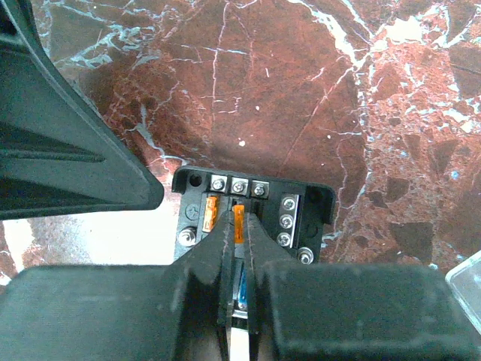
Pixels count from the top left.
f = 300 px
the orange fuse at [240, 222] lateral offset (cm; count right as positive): 0.5
